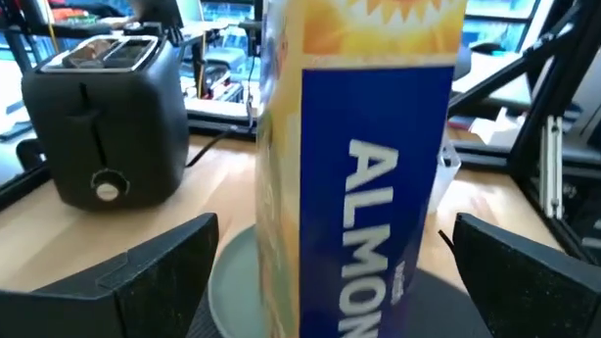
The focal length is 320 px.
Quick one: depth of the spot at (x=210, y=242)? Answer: 101 millimeters or so.
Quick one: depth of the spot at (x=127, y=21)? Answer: Roughly 2009 millimeters.
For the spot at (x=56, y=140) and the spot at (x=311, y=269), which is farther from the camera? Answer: The spot at (x=56, y=140) is further.
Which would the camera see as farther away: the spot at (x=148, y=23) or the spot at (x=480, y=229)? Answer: Probably the spot at (x=148, y=23).
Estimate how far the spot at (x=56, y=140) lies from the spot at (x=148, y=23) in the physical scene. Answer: It's about 2063 millimeters.
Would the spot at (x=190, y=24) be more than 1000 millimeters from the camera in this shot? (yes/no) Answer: yes
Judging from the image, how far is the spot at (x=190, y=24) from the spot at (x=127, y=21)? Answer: 383 millimeters or so.
